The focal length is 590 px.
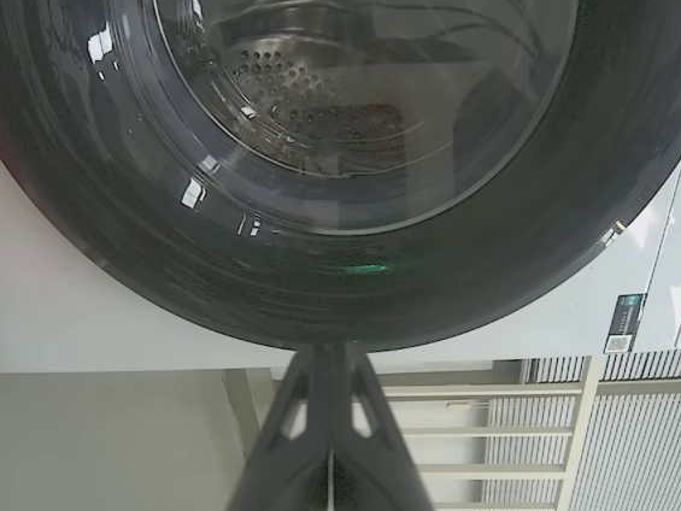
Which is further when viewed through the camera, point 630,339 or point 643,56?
point 630,339

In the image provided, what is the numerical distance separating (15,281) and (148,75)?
21.6 centimetres

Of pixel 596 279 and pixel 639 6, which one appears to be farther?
pixel 596 279

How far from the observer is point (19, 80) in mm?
367

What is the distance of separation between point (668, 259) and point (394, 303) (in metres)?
0.23

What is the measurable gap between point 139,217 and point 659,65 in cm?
35.1

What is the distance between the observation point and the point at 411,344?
462mm

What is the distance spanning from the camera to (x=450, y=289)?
438 millimetres

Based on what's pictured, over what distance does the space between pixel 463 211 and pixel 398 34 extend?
131mm

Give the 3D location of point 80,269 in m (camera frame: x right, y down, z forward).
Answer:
(-0.216, 0.012, 0.482)

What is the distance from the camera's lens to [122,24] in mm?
400

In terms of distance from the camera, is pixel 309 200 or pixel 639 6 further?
pixel 309 200

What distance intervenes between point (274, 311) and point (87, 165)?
6.62 inches

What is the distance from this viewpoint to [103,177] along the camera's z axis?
40.0cm

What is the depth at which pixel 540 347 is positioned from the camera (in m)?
0.52

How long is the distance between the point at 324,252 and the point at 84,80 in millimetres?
202

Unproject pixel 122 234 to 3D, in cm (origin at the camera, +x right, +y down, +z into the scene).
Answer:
(-15.5, -1.4, 41.4)

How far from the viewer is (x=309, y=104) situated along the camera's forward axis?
1.427ft

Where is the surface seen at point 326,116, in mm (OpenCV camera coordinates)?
(-11, -102, 438)

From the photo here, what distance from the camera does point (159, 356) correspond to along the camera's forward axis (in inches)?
20.98

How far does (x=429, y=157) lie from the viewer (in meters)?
0.43
